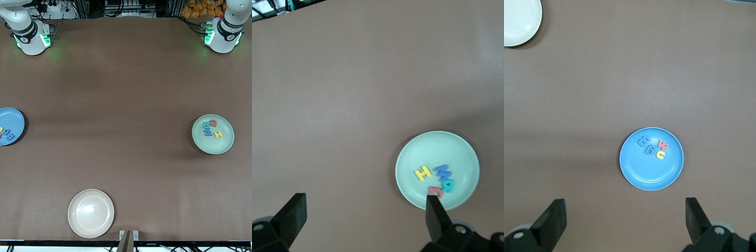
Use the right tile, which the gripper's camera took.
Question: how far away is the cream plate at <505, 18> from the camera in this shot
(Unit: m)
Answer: about 0.590 m

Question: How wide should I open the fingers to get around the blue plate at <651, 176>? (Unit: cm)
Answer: about 19.8 cm

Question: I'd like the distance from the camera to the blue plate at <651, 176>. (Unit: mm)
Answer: about 644 mm

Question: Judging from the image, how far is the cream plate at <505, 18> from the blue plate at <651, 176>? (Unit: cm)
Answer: about 64.2 cm

